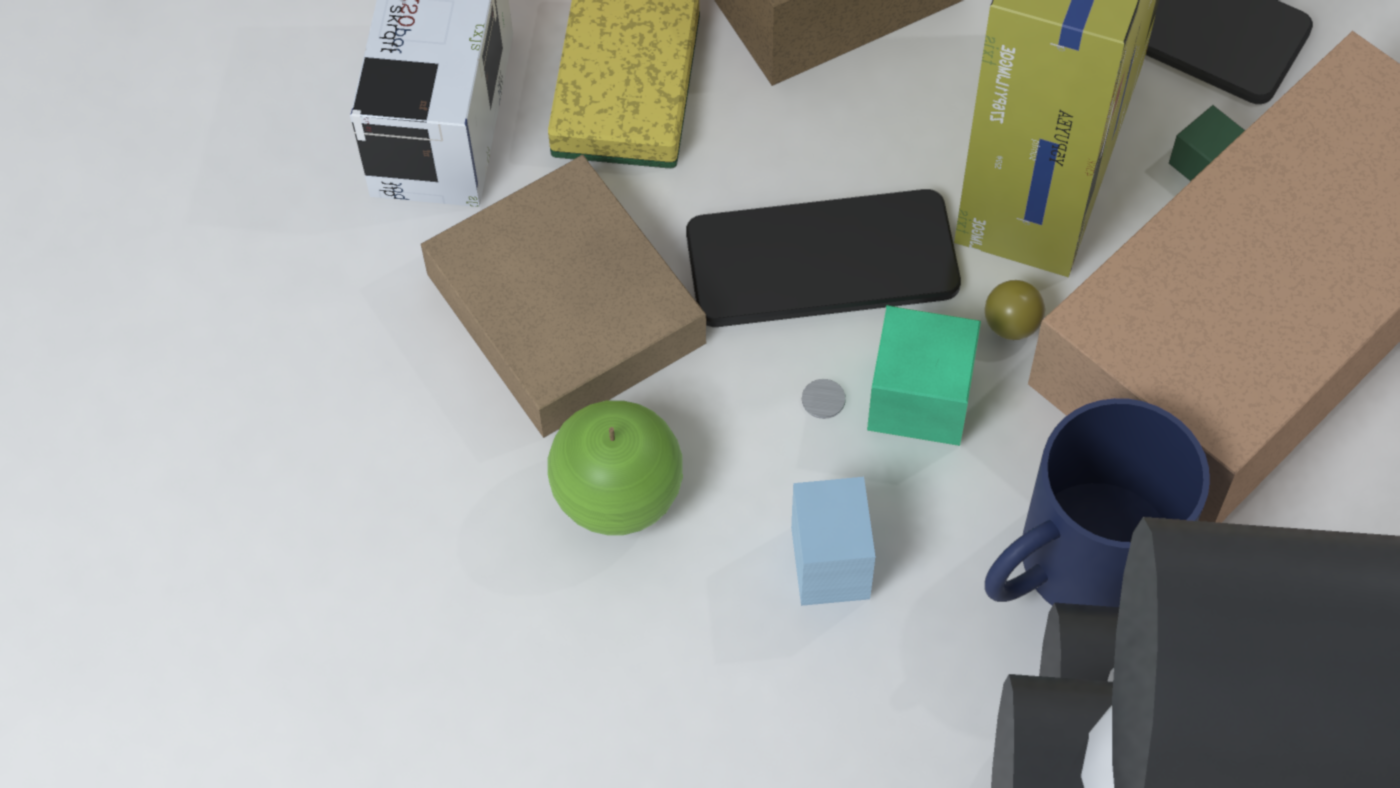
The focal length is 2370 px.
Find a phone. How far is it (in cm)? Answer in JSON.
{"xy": [822, 257], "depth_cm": 128.5}
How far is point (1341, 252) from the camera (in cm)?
121.1
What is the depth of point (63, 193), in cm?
132.1
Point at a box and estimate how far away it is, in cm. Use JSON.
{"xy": [1047, 123], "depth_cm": 117.5}
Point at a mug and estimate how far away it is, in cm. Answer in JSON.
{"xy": [1105, 495], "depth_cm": 121.9}
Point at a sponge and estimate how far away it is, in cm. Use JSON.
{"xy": [624, 81], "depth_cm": 132.2}
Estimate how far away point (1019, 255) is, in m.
1.28
